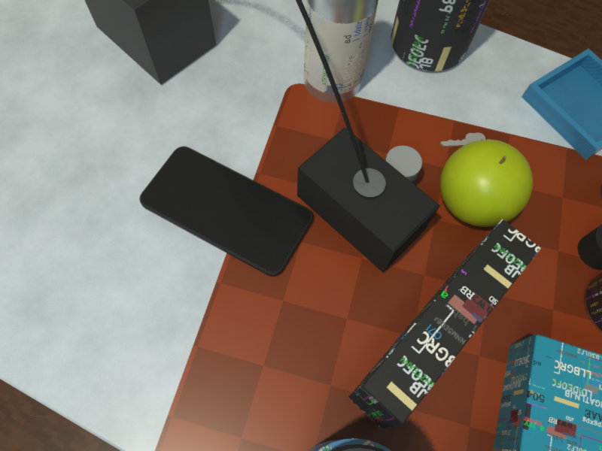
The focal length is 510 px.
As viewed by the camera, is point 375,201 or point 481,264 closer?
point 481,264

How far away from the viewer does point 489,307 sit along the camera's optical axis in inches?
14.56

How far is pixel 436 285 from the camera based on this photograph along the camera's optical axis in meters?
0.470

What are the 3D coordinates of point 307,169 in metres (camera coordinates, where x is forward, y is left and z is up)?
(0.447, -0.006, 0.049)

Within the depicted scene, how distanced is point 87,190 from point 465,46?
0.418 m

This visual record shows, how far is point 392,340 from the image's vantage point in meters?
0.448

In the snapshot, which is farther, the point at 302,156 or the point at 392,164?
the point at 302,156

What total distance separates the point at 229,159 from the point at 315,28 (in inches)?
5.98

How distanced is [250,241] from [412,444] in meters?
0.222

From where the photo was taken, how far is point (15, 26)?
22.88 inches

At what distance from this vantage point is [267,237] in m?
0.476

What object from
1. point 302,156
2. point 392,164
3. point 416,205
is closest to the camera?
point 416,205

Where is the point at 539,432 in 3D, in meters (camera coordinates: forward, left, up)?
(0.371, -0.174, -0.151)

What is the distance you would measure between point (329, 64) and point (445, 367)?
0.985 ft

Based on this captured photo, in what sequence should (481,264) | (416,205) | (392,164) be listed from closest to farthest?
(481,264) < (416,205) < (392,164)

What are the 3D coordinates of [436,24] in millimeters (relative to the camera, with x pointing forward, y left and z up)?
(502, -133, 199)

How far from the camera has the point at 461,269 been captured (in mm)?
381

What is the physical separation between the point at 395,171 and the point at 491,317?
158mm

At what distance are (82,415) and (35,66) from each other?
37.7 centimetres

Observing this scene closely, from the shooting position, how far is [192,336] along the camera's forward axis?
447 mm

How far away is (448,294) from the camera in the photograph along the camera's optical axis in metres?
0.373

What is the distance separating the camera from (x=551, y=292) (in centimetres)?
46.9
